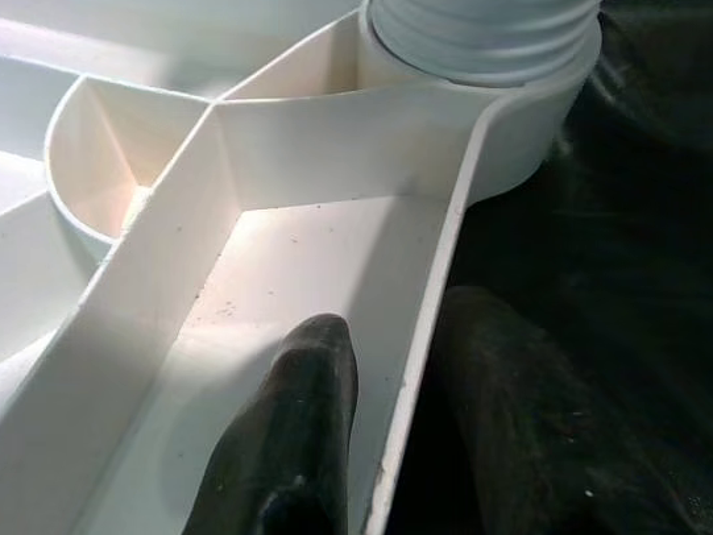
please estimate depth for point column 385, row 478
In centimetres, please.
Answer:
6.5 centimetres
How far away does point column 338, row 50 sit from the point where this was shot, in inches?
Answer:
5.4 inches
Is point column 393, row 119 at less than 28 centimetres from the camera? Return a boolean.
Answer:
true
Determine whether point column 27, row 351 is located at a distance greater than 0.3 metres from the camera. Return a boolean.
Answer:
false
